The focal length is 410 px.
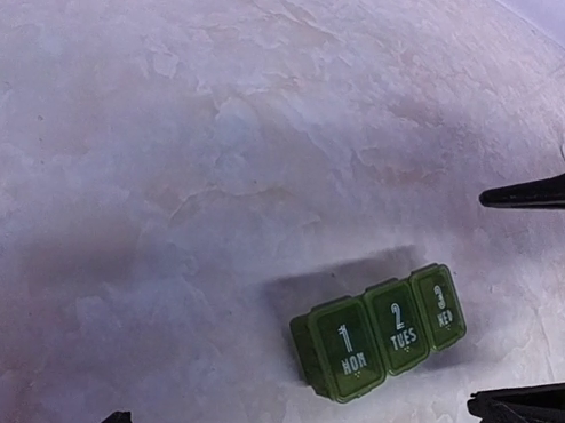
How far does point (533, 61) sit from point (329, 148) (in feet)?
1.423

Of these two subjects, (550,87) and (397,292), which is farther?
(550,87)

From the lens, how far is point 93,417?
127mm

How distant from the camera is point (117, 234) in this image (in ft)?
0.519

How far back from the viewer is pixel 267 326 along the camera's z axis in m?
0.171

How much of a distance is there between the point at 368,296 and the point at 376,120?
0.129 meters

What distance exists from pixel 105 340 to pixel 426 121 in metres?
0.247

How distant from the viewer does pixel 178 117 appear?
0.627 feet

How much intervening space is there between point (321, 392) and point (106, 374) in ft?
0.283

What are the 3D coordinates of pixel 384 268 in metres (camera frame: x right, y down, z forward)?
(0.055, 0.030, 0.210)

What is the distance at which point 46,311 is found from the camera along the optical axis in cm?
13.5

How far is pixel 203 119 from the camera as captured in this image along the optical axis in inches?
7.73

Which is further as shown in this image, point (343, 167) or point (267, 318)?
point (343, 167)

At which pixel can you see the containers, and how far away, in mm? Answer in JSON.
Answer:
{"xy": [384, 329], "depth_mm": 166}

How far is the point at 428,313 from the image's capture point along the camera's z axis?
0.179 meters

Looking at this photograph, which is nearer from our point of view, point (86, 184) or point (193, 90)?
point (86, 184)

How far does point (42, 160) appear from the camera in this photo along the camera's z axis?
0.155m

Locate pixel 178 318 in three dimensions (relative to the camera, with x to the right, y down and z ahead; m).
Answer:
(-0.042, 0.043, 0.157)
